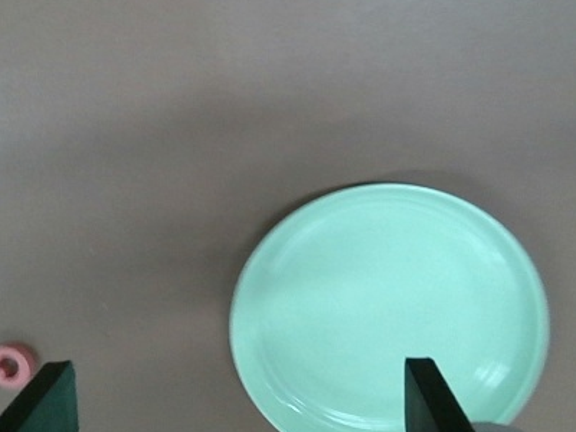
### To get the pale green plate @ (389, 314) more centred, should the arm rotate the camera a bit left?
No.

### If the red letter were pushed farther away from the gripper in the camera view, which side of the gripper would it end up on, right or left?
Left.

